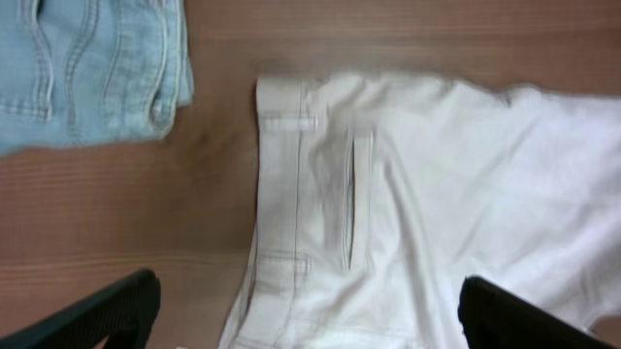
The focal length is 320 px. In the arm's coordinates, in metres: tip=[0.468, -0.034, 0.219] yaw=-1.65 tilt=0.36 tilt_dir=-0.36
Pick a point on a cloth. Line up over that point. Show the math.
Cloth: pixel (95, 72)
Spot straight below the gripper: (288, 183)
Error right in the image ≈ -0.157 m
Error up in the image ≈ 0.099 m
Image right, in the arm's axes = (cos(yaw), sin(yaw)) = (cos(-1.65), sin(-1.65)) = (-0.079, -0.997)
Image up, in the arm's axes = (-sin(yaw), cos(yaw)) = (0.997, -0.079)
Move = error right × image right + error up × image up = -0.157 × (-0.079, -0.997) + 0.099 × (0.997, -0.079) = (0.111, 0.149) m
Goal = tip + move = (0.468, -0.034) + (0.111, 0.149) = (0.579, 0.115) m
Length of the move = √(0.111² + 0.149²) = 0.186 m
Already lined up (within 0.02 m)? 0.186 ≥ 0.02, so no
